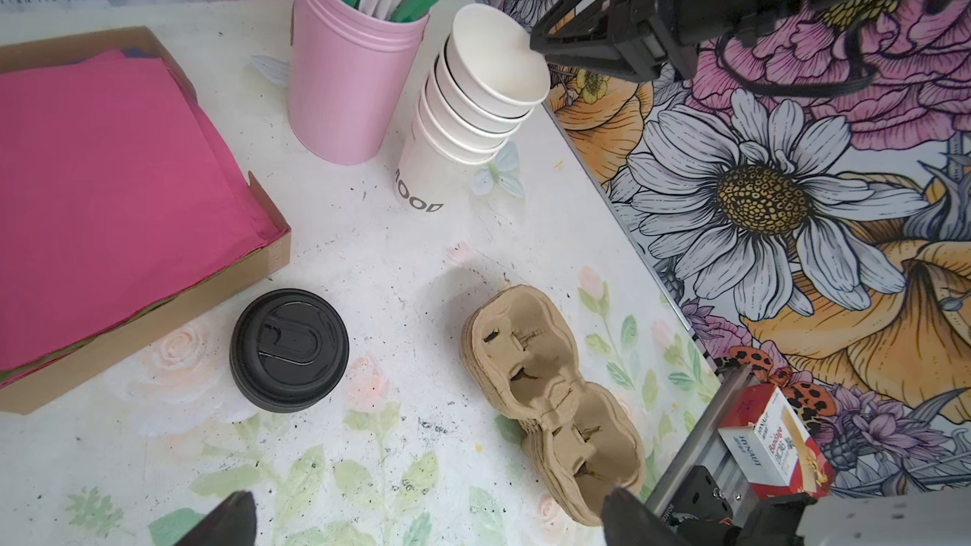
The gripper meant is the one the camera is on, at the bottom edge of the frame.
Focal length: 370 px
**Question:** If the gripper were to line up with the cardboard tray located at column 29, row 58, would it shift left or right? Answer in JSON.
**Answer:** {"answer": "left"}

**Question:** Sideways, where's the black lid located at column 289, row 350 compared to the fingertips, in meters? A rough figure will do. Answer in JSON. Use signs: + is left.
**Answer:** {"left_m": 0.11}

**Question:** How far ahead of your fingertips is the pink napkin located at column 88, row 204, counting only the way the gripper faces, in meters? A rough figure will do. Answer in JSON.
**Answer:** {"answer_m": 0.20}

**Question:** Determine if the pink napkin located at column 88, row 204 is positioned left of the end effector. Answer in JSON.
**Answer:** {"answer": true}

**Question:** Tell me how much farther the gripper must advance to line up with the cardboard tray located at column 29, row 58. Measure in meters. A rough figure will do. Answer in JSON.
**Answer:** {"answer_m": 0.26}

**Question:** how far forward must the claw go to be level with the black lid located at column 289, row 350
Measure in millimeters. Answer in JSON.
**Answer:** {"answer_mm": 178}

